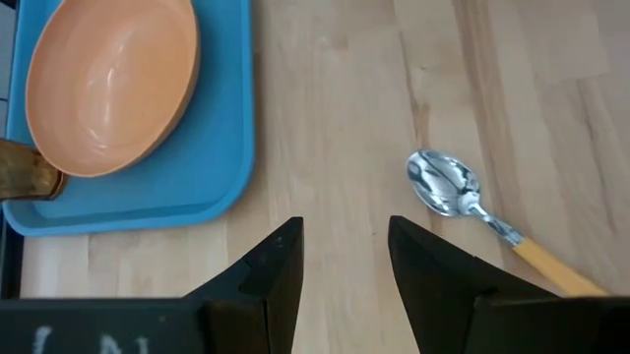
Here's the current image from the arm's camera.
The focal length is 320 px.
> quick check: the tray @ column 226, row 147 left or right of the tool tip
left
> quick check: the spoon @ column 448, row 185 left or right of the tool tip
right
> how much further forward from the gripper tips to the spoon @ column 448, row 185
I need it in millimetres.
roughly 125 millimetres
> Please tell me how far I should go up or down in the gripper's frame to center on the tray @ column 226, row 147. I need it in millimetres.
down by 24 millimetres
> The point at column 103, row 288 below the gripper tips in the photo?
yes
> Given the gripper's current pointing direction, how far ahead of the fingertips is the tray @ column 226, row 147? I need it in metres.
roughly 0.217 metres
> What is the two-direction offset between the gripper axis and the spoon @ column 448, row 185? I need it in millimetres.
right by 87 millimetres, then down by 29 millimetres
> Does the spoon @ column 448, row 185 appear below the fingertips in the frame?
no
